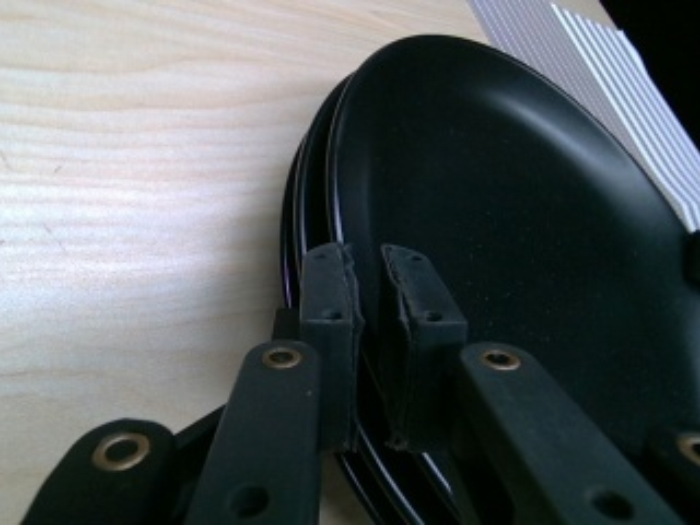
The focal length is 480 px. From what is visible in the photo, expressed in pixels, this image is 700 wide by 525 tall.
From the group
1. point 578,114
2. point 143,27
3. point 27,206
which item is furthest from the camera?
point 578,114

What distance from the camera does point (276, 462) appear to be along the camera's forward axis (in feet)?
0.172

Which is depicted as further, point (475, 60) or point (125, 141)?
point (475, 60)

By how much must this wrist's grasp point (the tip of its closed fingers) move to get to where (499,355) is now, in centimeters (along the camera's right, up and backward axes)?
(2.0, -0.7, 4.0)

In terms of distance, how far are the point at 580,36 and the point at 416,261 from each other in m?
0.473

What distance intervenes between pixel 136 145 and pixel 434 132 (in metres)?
0.116

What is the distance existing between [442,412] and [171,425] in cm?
7.7

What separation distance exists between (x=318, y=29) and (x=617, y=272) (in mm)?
183

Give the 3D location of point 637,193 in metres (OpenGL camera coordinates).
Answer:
(0.140, 0.034, -0.238)

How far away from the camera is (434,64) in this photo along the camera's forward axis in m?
0.200

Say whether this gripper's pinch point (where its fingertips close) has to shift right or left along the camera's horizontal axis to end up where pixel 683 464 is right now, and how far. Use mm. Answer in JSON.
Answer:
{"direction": "right", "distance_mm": 35}

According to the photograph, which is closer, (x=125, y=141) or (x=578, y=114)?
(x=125, y=141)

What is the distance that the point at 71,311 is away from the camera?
0.120 metres

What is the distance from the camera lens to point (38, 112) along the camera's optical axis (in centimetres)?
13.7

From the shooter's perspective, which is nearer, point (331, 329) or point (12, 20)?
point (331, 329)

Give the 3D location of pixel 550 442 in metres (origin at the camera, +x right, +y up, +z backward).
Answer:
(0.023, -0.021, -0.057)

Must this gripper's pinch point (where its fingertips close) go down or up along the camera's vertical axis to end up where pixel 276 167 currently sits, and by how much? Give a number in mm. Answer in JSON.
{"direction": "up", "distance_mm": 44}

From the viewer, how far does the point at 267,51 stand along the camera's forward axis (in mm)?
206

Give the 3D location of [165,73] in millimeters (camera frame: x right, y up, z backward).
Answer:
(-68, 69, -170)

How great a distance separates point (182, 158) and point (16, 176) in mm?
49

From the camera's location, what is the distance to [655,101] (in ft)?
1.655

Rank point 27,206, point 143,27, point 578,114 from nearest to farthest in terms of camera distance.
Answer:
point 27,206 → point 143,27 → point 578,114

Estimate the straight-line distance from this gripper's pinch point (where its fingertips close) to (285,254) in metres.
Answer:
0.025

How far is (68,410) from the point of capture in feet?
0.364

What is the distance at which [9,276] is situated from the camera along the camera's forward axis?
115 mm

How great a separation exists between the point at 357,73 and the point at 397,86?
0.025m

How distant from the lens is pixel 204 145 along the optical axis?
16.6 cm
